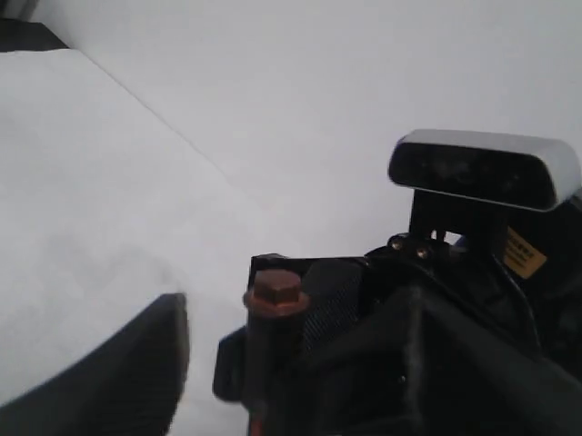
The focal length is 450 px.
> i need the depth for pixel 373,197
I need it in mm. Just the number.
637
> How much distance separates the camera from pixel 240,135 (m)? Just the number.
0.661
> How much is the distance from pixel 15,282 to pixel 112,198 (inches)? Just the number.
6.3
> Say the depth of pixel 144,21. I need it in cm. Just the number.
64.2
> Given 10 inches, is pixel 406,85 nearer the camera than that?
no
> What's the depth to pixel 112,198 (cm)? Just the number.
50.4
